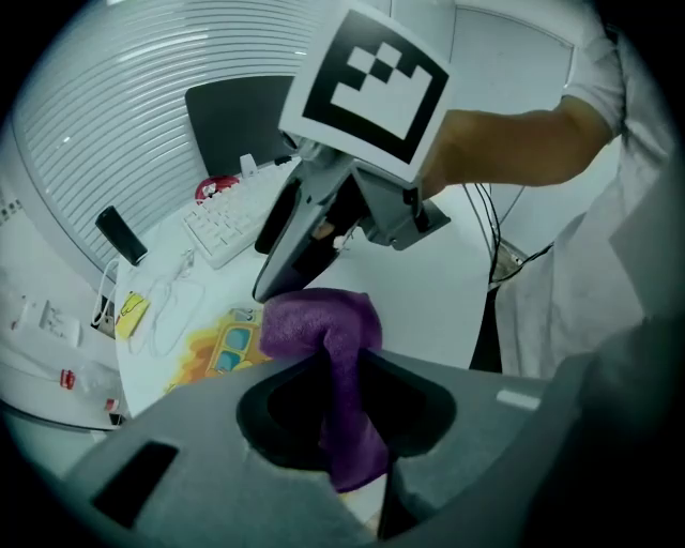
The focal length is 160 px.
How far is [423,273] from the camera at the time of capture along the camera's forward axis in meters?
0.196

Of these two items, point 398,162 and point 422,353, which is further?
point 422,353

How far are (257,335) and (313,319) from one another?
0.257 feet

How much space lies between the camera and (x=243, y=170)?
35.4 cm

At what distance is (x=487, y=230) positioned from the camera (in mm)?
274

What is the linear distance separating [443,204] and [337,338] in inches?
14.34

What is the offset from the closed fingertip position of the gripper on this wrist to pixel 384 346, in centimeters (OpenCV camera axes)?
(3.2, 1.8, 3.2)

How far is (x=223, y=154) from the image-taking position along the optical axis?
29.1 cm

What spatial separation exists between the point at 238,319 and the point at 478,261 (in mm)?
345

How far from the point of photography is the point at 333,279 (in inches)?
7.29

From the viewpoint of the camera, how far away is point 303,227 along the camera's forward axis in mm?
85

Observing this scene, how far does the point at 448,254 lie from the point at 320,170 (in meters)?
0.228

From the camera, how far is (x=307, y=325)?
0.347 ft

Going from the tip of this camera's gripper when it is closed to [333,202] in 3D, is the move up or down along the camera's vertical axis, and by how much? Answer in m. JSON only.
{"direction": "up", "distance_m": 0.086}

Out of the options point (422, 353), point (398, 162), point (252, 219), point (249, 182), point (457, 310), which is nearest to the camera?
point (398, 162)

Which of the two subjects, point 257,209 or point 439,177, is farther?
point 257,209

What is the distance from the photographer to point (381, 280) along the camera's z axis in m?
0.187

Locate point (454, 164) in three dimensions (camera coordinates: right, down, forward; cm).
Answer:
(7.7, -7.3, 8.5)

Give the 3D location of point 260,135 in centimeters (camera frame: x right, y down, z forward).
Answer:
(-21.9, -36.7, 32.9)

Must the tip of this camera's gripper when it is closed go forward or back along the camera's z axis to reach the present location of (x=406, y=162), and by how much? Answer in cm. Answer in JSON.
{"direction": "back", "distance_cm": 4.8}

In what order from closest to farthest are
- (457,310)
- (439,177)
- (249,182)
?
(439,177) < (457,310) < (249,182)

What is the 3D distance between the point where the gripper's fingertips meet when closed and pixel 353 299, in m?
0.034

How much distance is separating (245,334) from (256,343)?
1.5 centimetres

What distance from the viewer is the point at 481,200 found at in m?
0.366

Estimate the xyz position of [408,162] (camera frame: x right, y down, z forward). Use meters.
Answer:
(0.030, -0.050, 0.062)

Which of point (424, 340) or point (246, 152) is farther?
point (246, 152)

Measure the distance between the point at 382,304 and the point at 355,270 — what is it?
5.3 cm
